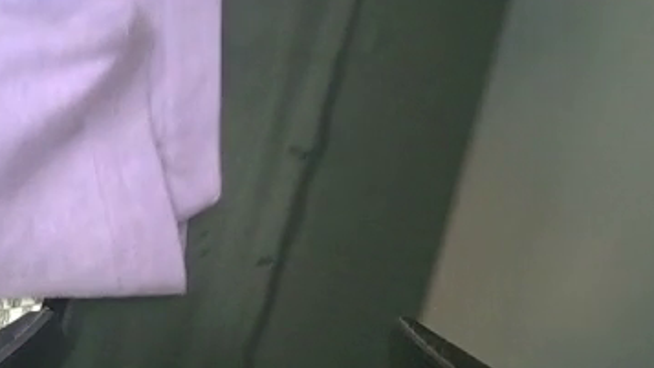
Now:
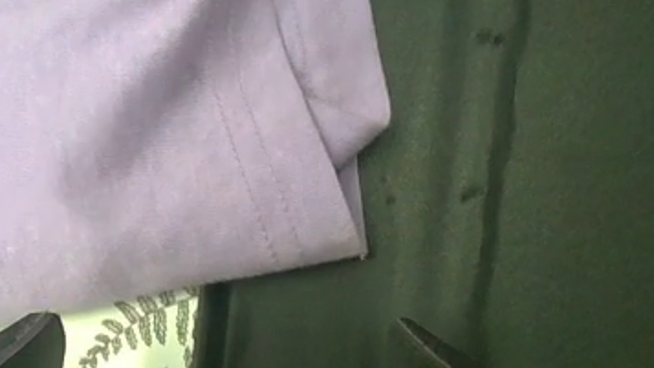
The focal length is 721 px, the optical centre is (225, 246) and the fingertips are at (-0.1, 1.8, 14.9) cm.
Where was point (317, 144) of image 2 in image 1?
[167, 205]
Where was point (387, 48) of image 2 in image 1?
[225, 139]
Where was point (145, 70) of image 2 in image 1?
[46, 119]
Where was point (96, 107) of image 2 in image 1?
out of view
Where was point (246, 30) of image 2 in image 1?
[124, 100]
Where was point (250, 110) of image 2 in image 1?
[118, 167]
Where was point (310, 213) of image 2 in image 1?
[154, 258]
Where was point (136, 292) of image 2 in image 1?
out of view
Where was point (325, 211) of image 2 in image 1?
[166, 258]
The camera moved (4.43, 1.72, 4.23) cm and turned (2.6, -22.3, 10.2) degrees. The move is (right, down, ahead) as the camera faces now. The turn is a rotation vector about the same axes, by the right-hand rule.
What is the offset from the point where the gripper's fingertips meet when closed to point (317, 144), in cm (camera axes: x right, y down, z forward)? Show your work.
Match in image 1: (167, 205)
Lens distortion: small
With the camera's turn undone = (167, 205) rotated by (-2.6, 22.3, -10.2) degrees = (450, 222)
Shift in x = 450 - 317 = 133 px
Pixels from centre = 450 - 225 = 225 px
Depth = (focal length × move right - pixels from centre × move ahead) / shift = (721 × 4.43 - 225 × 4.23) / 133 = (3194.03 - 951.75) / 133 = 2242.28 / 133 = 16.9 cm
Right of the camera = (x - centre x) × depth / focal length = (317 - 225) × 16.9 / 721 = 2.2 cm
Down from the camera = (y - centre y) × depth / focal length = (144 - 246) × 16.9 / 721 = -2.4 cm
Offset = (right, down, depth) - fingertips = (2.2, -2.4, 16.9) - (-0.1, 1.8, 14.9) = (2.3, -4.2, 2.0) cm
Between the fingers? no
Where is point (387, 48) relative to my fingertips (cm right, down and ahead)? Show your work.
Match in image 1: (225, 139)
Lens distortion: small
With the camera's turn undone = (225, 139) rotated by (-2.6, 22.3, -10.2) degrees = (500, 141)
Shift in x = 500 - 387 = 113 px
Pixels from centre = 500 - 225 = 275 px
Depth = (focal length × move right - pixels from centre × move ahead) / shift = (721 × 4.43 - 275 × 4.23) / 113 = (3194.03 - 1163.25) / 113 = 2030.78 / 113 = 18.0 cm
Right of the camera = (x - centre x) × depth / focal length = (387 - 225) × 18.0 / 721 = 4.0 cm
Down from the camera = (y - centre y) × depth / focal length = (48 - 246) × 18.0 / 721 = -4.9 cm
Offset = (right, down, depth) - fingertips = (4.0, -4.9, 18.0) - (-0.1, 1.8, 14.9) = (4.1, -6.7, 3.1) cm
Between the fingers? no
